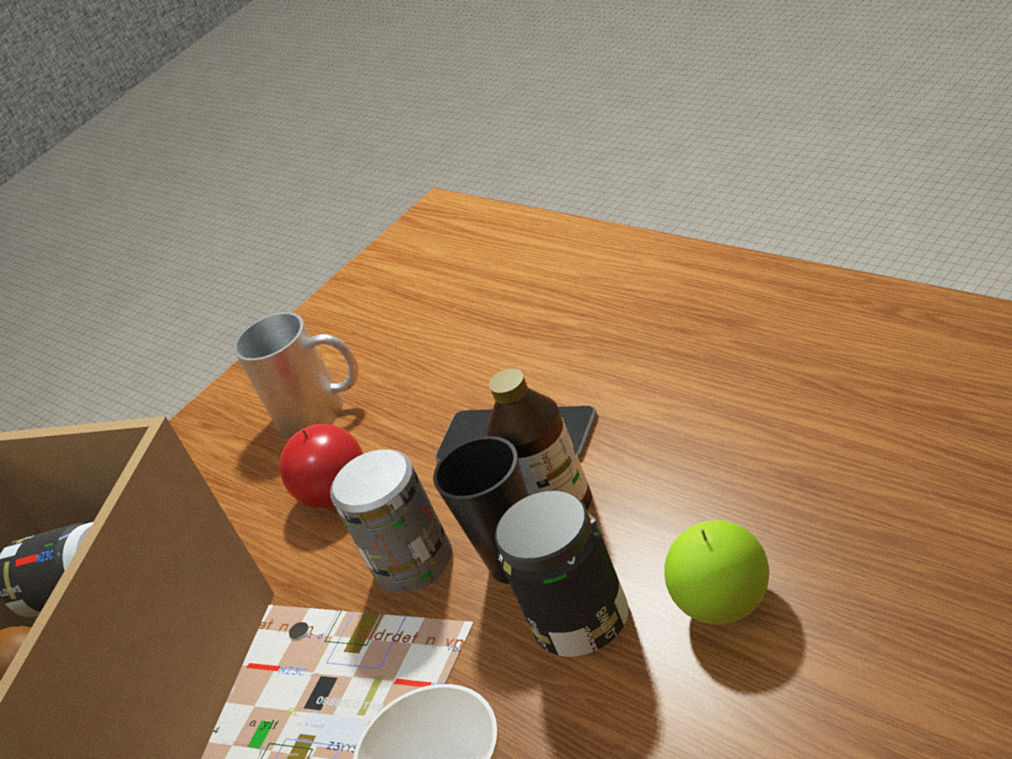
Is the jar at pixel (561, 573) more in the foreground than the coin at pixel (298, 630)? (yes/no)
Yes
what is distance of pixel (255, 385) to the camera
About 1.47 m from the camera.
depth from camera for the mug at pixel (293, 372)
Around 1.45 m.
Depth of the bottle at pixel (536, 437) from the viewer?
It's about 1.22 m away.
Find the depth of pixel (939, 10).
Somewhere near 3.39 m.
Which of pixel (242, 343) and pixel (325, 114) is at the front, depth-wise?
Looks like pixel (242, 343).
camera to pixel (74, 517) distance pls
The camera is 1.30 m from pixel (74, 517).
